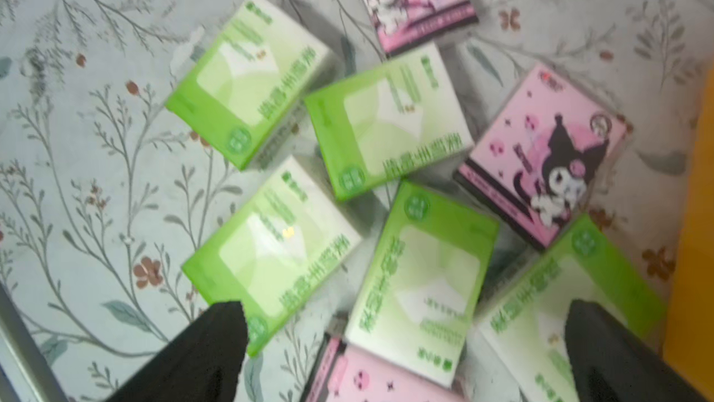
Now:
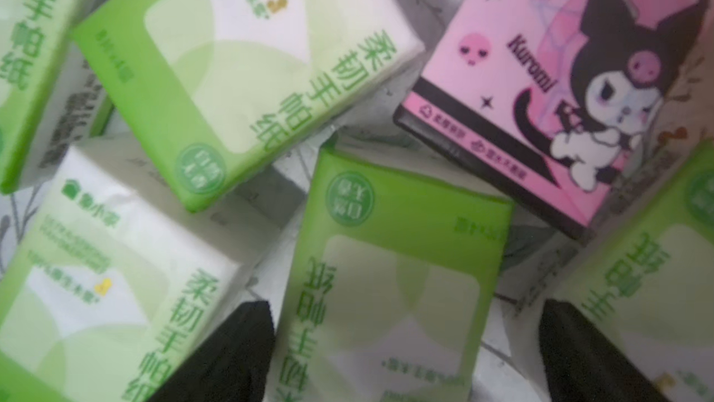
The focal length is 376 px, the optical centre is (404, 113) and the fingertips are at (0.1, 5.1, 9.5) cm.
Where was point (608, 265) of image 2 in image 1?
[532, 274]
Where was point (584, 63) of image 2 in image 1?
[548, 162]
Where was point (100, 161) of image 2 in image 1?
[302, 165]
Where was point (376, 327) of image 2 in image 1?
[423, 279]
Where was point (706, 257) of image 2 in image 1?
[578, 273]
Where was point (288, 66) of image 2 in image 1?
[408, 139]
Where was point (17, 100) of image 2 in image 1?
[263, 124]
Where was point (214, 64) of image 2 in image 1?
[372, 129]
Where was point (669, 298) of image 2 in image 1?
[560, 294]
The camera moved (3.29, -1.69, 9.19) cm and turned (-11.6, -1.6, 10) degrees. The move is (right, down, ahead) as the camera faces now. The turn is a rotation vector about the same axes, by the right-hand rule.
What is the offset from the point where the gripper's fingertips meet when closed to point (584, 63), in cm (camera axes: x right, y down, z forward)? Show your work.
Same point in image 1: (548, 162)
Lens distortion: small
Without the rotation = (548, 162) rotated by (11.6, 1.6, -10) degrees = (560, 59)
Shift in x = 560 - 584 = -24 px
Pixels from centre = 560 - 404 = 156 px
Depth = (focal length · move right - pixels from centre · move ahead) / shift = (376 · 3.29 - 156 · 9.19) / (-24) = (1237.04 - 1433.64) / (-24) = -196.6 / (-24) = 8.2 cm
Right of the camera = (x - centre x) · depth / focal length = (584 - 404) · 8.2 / 376 = 3.9 cm
Down from the camera = (y - centre y) · depth / focal length = (63 - 113) · 8.2 / 376 = -1.1 cm
Offset = (right, down, depth) - fingertips = (3.9, -1.1, 8.2) - (0.1, 5.1, 9.5) = (3.8, -6.2, -1.3) cm
Is that point where the fingertips would close? no
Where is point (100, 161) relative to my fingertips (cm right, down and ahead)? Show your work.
Same point in image 1: (302, 165)
Lens distortion: small
Without the rotation = (302, 165) rotated by (11.6, 1.6, -10) degrees = (318, 104)
Shift in x = 318 - 100 = 218 px
Pixels from centre = 318 - 404 = -86 px
Depth = (focal length · move right - pixels from centre · move ahead) / shift = (376 · 3.29 - (-86) · 9.19) / 218 = (1237.04 - (-790.34)) / 218 = 2027.38 / 218 = 9.3 cm
Right of the camera = (x - centre x) · depth / focal length = (100 - 404) · 9.3 / 376 = -7.5 cm
Down from the camera = (y - centre y) · depth / focal length = (161 - 113) · 9.3 / 376 = 1.2 cm
Offset = (right, down, depth) - fingertips = (-7.5, 1.2, 9.3) - (0.1, 5.1, 9.5) = (-7.6, -3.9, -0.2) cm
Is that point where the fingertips would close? no
